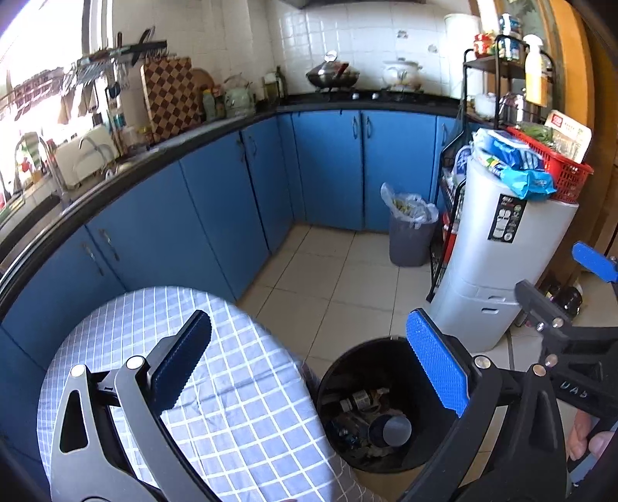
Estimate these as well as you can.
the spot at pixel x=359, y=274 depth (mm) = 1211
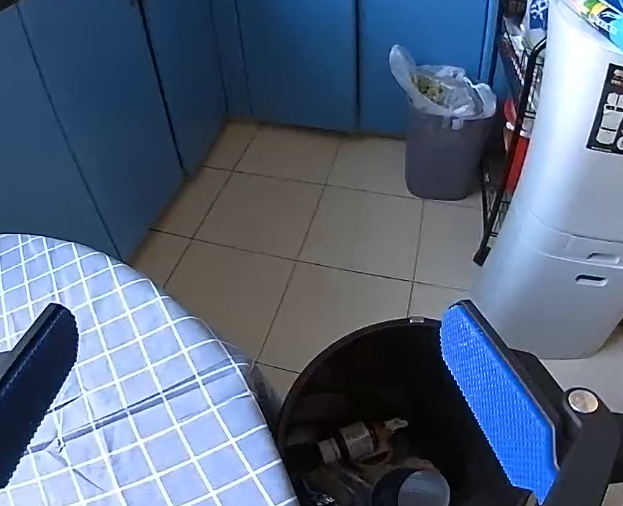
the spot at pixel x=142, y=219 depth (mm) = 1127
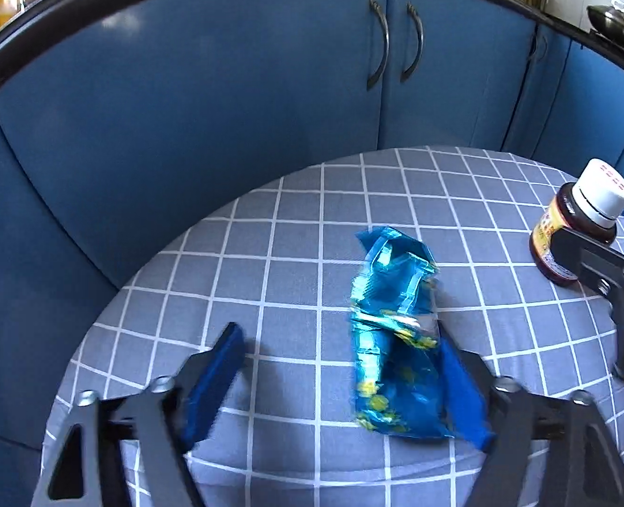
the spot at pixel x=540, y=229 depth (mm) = 130
